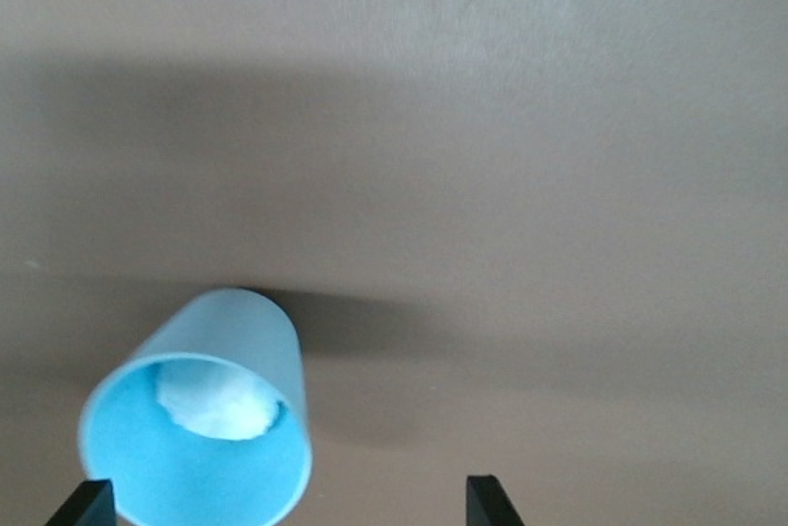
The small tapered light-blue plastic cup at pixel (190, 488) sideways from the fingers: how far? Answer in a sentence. Compared with the fingertips, the small tapered light-blue plastic cup at pixel (190, 488) sits off to the side by 4.4 centimeters to the left.
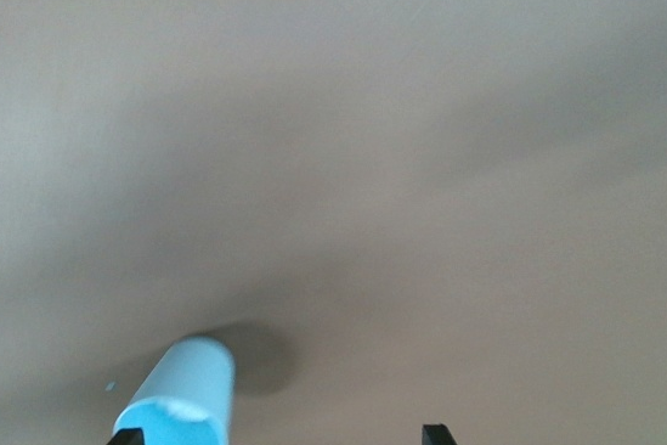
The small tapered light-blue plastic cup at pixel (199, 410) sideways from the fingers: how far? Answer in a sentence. Compared with the fingertips, the small tapered light-blue plastic cup at pixel (199, 410) sits off to the side by 6.4 centimeters to the left.
